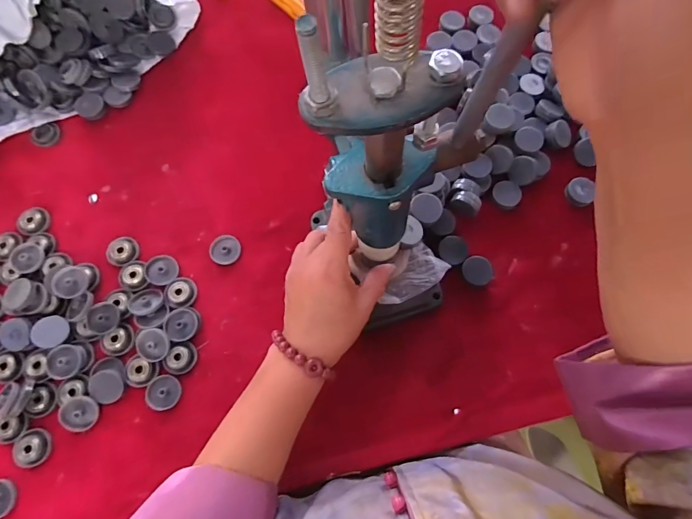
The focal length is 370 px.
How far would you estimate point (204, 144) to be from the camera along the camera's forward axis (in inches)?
19.29

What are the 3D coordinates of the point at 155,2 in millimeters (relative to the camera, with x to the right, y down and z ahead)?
(-248, -340, 532)

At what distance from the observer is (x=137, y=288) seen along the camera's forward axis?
43.3 cm

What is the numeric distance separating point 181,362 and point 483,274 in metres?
0.332

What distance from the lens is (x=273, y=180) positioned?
1.528 feet

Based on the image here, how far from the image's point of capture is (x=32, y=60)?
1.698 ft

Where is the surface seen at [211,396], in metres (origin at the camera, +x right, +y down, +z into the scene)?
(-0.134, 0.139, 0.391)

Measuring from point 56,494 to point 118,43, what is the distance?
534 mm

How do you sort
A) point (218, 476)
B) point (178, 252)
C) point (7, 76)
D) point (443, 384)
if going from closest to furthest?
point (218, 476)
point (443, 384)
point (178, 252)
point (7, 76)

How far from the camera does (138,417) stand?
1.307ft

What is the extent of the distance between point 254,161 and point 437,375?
0.333m

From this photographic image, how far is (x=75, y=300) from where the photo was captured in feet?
1.397

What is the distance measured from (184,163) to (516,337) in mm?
442

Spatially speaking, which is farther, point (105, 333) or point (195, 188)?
point (195, 188)

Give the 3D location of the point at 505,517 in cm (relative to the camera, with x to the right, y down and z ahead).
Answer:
(11.1, 17.9, 24.6)

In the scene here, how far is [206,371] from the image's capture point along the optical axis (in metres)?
0.400

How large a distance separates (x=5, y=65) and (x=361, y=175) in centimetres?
55.0

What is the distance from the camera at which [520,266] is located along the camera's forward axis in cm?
40.8

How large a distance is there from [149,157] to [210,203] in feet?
0.330

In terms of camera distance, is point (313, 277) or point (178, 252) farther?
point (178, 252)

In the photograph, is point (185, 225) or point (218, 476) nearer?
point (218, 476)

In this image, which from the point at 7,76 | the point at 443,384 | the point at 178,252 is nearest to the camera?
the point at 443,384

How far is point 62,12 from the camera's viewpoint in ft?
1.682
